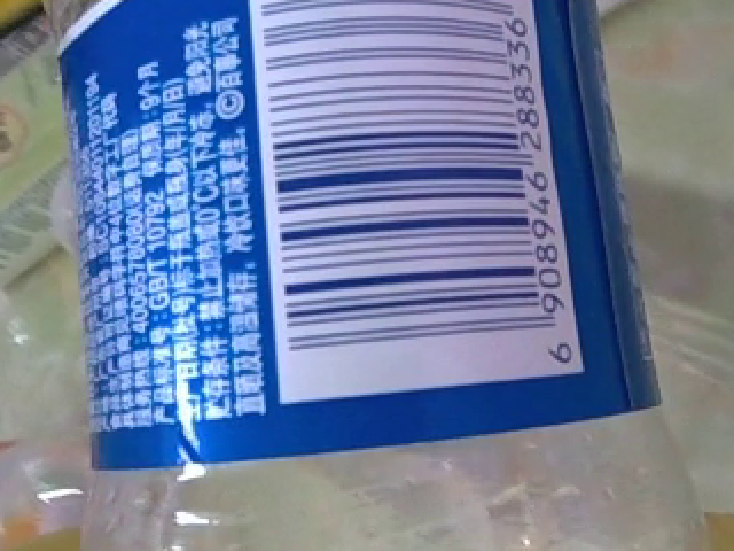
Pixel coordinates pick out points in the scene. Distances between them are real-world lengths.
The vector from the spot at pixel (703, 379) to the spot at pixel (659, 152) has a length of six centimetres.
Between the spot at pixel (703, 379) and the spot at pixel (494, 336), the one more in the foreground is the spot at pixel (494, 336).
Of the spot at pixel (207, 171) and the spot at pixel (664, 102), the one farther from the camera is the spot at pixel (664, 102).
Along the camera's viewing axis, the spot at pixel (214, 407) is six centimetres out.
